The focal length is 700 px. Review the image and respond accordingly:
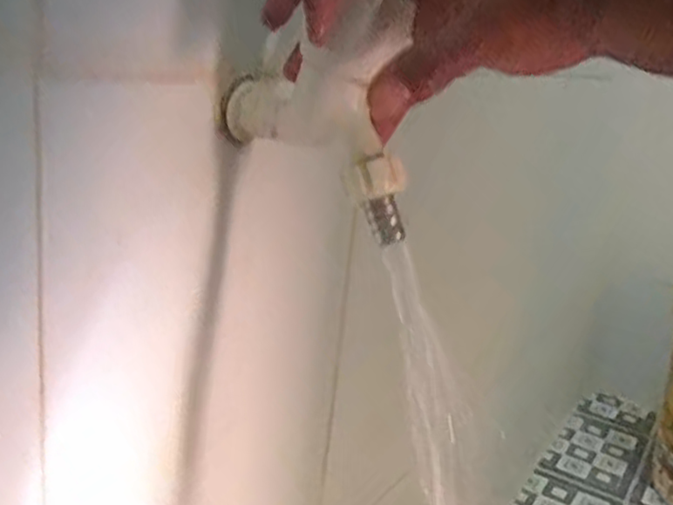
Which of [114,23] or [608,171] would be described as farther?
[608,171]

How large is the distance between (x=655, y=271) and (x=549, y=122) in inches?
16.76

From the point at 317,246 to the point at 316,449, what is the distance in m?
0.17

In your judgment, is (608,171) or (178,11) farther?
(608,171)

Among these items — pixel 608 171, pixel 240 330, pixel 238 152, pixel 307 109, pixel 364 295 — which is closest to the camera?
pixel 307 109

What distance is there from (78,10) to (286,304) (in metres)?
0.23

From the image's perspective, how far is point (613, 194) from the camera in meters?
1.27

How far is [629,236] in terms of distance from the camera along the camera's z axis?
1328 millimetres

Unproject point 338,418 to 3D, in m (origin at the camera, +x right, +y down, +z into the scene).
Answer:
(0.002, 0.131, 0.555)

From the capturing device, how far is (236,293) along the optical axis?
1.316 feet

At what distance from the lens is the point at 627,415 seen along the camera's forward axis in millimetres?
1423

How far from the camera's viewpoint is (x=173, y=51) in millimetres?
316

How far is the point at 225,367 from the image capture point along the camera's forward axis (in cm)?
41.4

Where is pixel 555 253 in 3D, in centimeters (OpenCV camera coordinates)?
(38.9, 0.1, 124.9)

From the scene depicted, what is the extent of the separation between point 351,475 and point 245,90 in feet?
1.21

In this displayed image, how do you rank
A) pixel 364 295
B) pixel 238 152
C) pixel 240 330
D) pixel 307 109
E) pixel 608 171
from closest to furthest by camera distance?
pixel 307 109, pixel 238 152, pixel 240 330, pixel 364 295, pixel 608 171

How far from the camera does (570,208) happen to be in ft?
4.06

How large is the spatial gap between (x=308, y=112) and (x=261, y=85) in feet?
0.18

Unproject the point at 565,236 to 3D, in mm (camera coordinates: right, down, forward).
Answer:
(406, -28, 1247)

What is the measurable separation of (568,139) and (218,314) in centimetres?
95.5

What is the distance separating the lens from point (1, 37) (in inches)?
9.17

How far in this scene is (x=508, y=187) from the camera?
1163 mm
